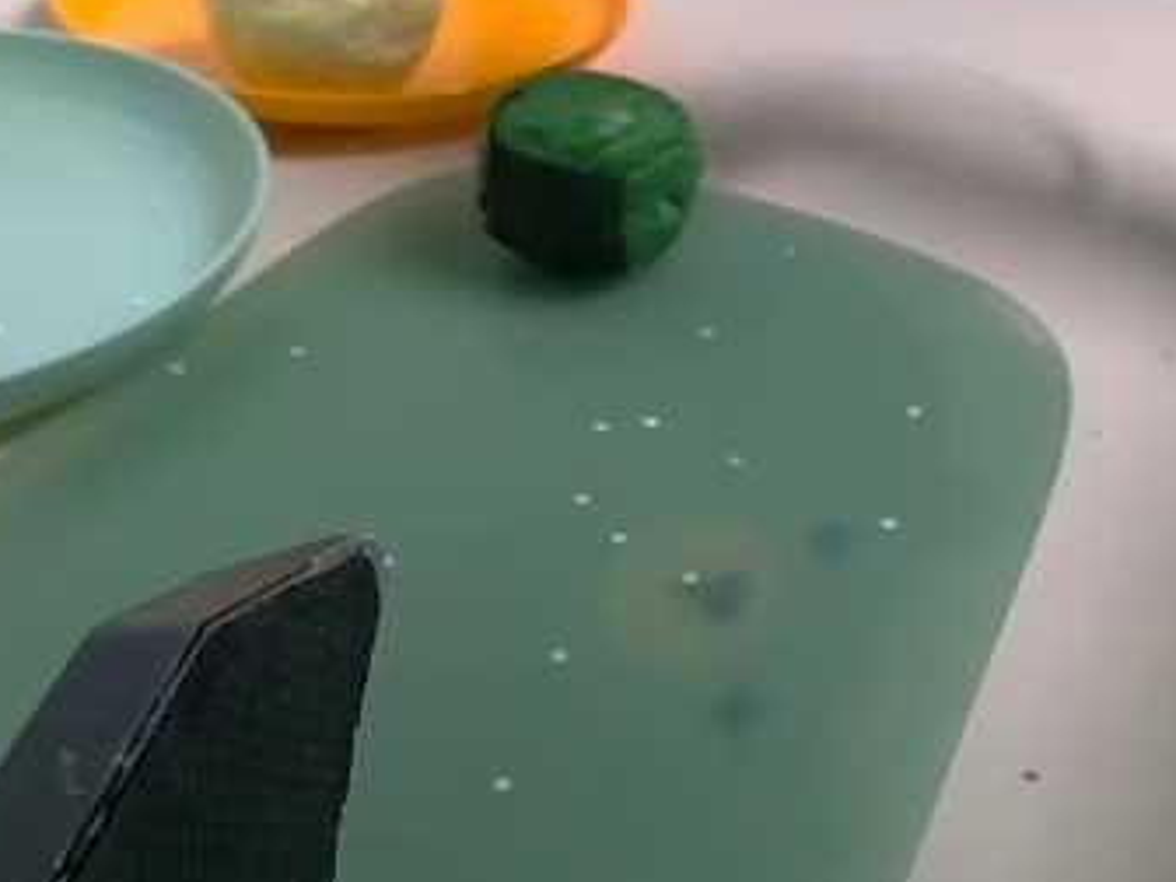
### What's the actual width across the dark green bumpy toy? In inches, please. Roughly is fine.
2 inches.

